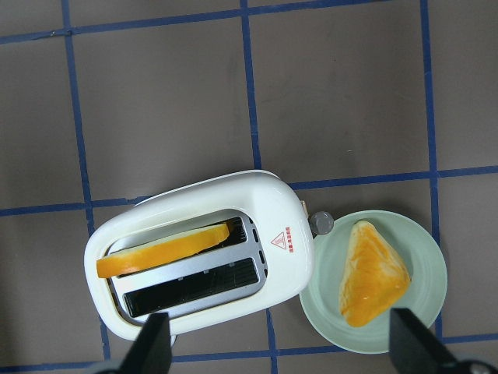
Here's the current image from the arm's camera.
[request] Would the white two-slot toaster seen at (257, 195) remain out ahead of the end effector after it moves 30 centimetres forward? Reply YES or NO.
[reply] NO
